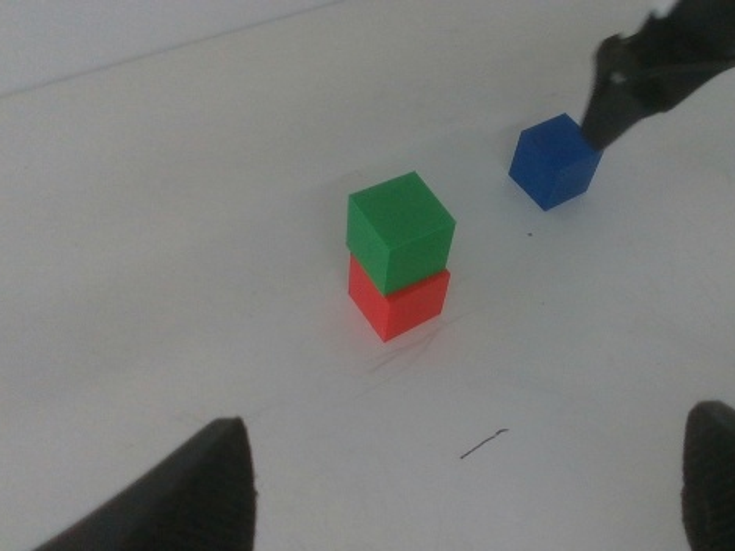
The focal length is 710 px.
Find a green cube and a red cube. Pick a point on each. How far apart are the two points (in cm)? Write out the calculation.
Green cube: pixel (399, 221), depth: about 44.3 cm
Red cube: pixel (396, 312), depth: about 49.4 cm
Difference across the image: about 5.9 cm
Depth difference = 49.4 - 44.3 = 5.1 cm
Total distance = sqrt(difference across the image^2 + depth difference^2) = sqrt(5.9^2 + 5.1^2) = 7.8 cm
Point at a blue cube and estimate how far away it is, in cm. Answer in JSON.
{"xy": [552, 169], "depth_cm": 58.3}
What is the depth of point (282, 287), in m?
0.544
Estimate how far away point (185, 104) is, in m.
0.657
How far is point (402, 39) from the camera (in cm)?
76.0
